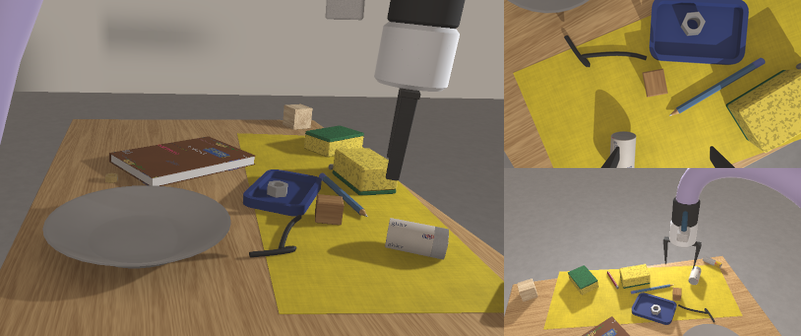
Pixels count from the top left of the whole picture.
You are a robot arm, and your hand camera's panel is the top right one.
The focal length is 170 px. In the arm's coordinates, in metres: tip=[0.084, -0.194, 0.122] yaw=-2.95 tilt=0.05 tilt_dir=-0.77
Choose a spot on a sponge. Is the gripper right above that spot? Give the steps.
Sponge: pixel (770, 110)
Spot straight below the gripper: (662, 128)
Offset right in the picture ≈ 0.121 m
Offset up in the picture ≈ 0.034 m
Picture right, in the arm's axes = (cos(yaw), sin(yaw)) = (cos(-2.95), sin(-2.95)) = (-0.982, -0.190)
Picture up, in the arm's axes = (-sin(yaw), cos(yaw)) = (0.190, -0.982)
Move = offset right · picture right + offset up · picture up = 0.121 · (-0.982, -0.190) + 0.034 · (0.190, -0.982) = (-0.112, -0.056) m
Target = tip + move = (0.084, -0.194) + (-0.112, -0.056) = (-0.028, -0.250) m
Distance to move = √((-0.112)² + (-0.056)²) = 0.125 m
Lined up (within 0.02 m)? 0.125 ≥ 0.02, so no
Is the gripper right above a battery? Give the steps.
Battery: pixel (625, 148)
Spot straight below the gripper: (662, 128)
Offset right in the picture ≈ -0.047 m
Offset up in the picture ≈ -0.014 m
Picture right, in the arm's axes = (cos(yaw), sin(yaw)) = (cos(-2.95), sin(-2.95)) = (-0.982, -0.190)
Picture up, in the arm's axes = (-sin(yaw), cos(yaw)) = (0.190, -0.982)
Move = offset right · picture right + offset up · picture up = -0.047 · (-0.982, -0.190) + (-0.014) · (0.190, -0.982) = (0.043, 0.023) m
Target = tip + move = (0.084, -0.194) + (0.043, 0.023) = (0.127, -0.171) m
Distance to move = √(0.043² + 0.023²) = 0.049 m
Lined up (within 0.02 m)? 0.049 ≥ 0.02, so no
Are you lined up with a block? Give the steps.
Block: pixel (655, 82)
Spot straight below the gripper: (662, 128)
Offset right in the picture ≈ -0.010 m
Offset up in the picture ≈ 0.066 m
Picture right, in the arm's axes = (cos(yaw), sin(yaw)) = (cos(-2.95), sin(-2.95)) = (-0.982, -0.190)
Picture up, in the arm's axes = (-sin(yaw), cos(yaw)) = (0.190, -0.982)
Move = offset right · picture right + offset up · picture up = -0.010 · (-0.982, -0.190) + 0.066 · (0.190, -0.982) = (0.022, -0.063) m
Target = tip + move = (0.084, -0.194) + (0.022, -0.063) = (0.106, -0.257) m
Distance to move = √(0.022² + (-0.063)²) = 0.067 m
Lined up (within 0.02 m)? 0.067 ≥ 0.02, so no
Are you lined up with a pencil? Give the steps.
Pencil: pixel (719, 86)
Spot straight below the gripper: (662, 128)
Offset right in the picture ≈ 0.075 m
Offset up in the picture ≈ 0.060 m
Picture right, in the arm's axes = (cos(yaw), sin(yaw)) = (cos(-2.95), sin(-2.95)) = (-0.982, -0.190)
Picture up, in the arm's axes = (-sin(yaw), cos(yaw)) = (0.190, -0.982)
Move = offset right · picture right + offset up · picture up = 0.075 · (-0.982, -0.190) + 0.060 · (0.190, -0.982) = (-0.062, -0.073) m
Target = tip + move = (0.084, -0.194) + (-0.062, -0.073) = (0.022, -0.267) m
Distance to move = √((-0.062)² + (-0.073)²) = 0.096 m
Lined up (within 0.02 m)? 0.096 ≥ 0.02, so no
